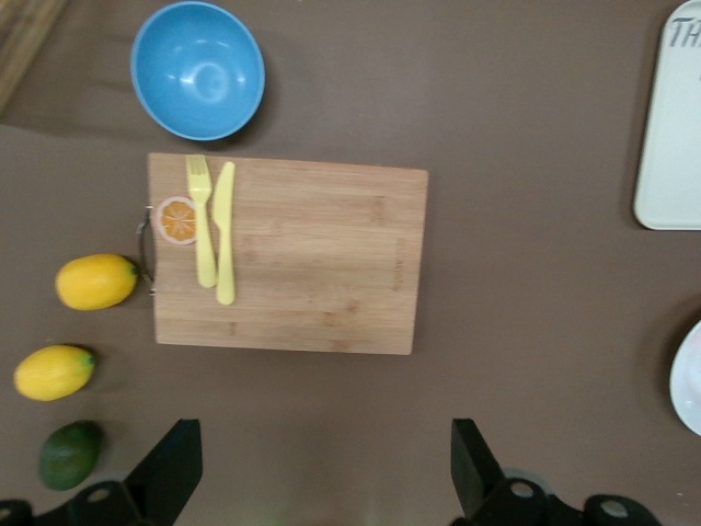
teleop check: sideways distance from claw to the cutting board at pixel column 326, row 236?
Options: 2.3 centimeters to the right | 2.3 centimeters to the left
2.3 centimeters to the left
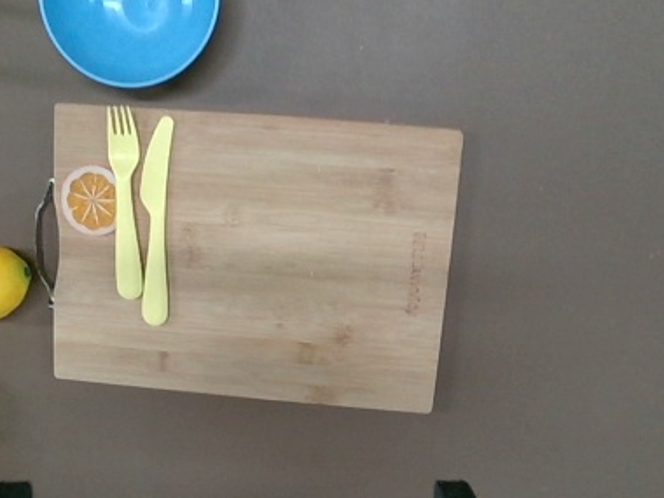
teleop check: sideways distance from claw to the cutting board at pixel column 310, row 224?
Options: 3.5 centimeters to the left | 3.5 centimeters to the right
3.5 centimeters to the right
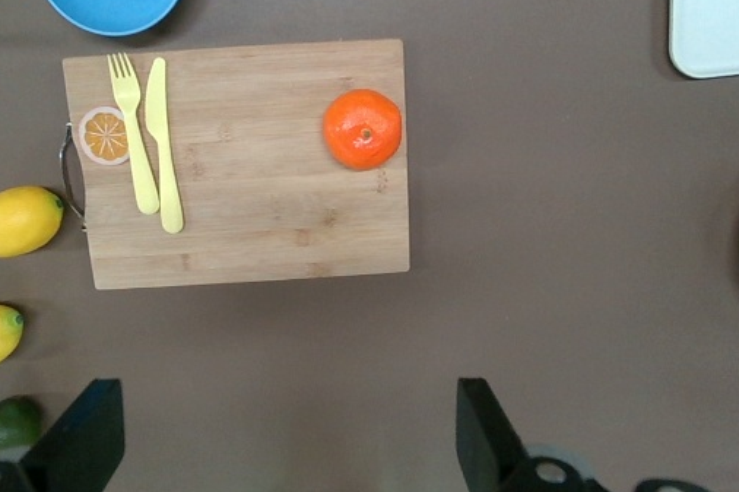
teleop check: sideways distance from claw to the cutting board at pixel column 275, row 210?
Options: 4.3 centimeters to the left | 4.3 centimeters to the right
4.3 centimeters to the left
